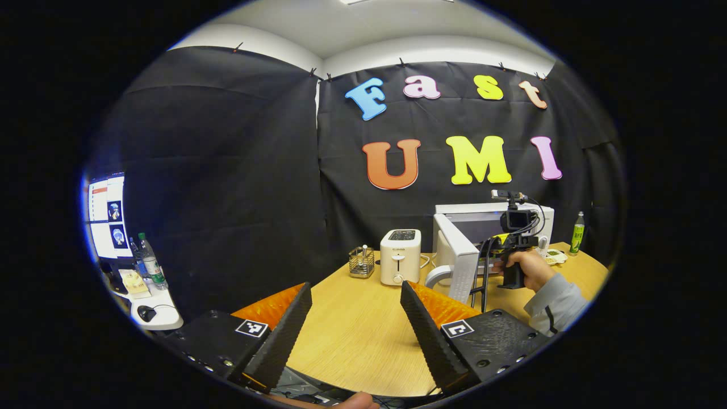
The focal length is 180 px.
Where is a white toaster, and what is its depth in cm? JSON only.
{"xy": [402, 239], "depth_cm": 53.3}
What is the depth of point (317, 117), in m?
0.995
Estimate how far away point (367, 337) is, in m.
0.275
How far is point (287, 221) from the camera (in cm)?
80.7
